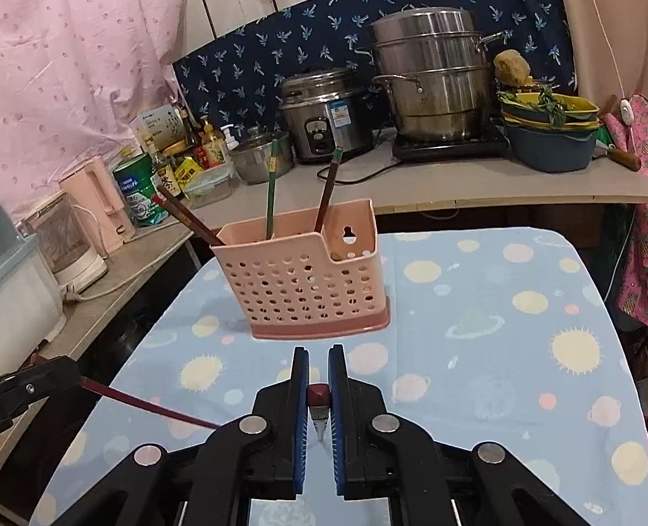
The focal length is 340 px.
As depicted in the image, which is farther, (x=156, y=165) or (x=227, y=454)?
(x=156, y=165)

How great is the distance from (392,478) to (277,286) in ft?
1.099

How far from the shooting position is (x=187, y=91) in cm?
120.3

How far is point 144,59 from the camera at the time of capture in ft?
3.134

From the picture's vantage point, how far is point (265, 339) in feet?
1.449

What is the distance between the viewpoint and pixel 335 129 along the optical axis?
2.866ft

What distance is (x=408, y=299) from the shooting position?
17.30 inches

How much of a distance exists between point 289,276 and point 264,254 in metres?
0.037

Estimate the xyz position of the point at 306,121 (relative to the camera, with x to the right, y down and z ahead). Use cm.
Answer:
(-4.7, -38.8, 87.7)

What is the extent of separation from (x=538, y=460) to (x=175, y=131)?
1.414 m

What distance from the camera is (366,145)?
3.108 feet

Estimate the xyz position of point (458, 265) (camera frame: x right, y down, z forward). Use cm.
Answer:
(19.6, 0.2, 46.9)

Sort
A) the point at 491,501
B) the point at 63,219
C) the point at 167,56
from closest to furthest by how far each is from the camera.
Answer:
the point at 491,501 < the point at 63,219 < the point at 167,56

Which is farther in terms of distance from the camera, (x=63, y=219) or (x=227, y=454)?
(x=63, y=219)

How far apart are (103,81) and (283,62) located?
0.640 m

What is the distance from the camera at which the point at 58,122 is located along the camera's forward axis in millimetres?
694

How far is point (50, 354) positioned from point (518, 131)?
3.295 ft

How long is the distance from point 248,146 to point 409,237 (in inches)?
22.74

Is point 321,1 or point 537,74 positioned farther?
point 321,1

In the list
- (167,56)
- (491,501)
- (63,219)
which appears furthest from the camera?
(167,56)

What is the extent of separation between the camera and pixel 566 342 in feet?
0.994

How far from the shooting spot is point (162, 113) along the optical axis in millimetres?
1143

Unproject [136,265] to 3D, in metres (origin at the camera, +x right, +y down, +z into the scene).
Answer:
(-0.395, 0.003, 0.641)
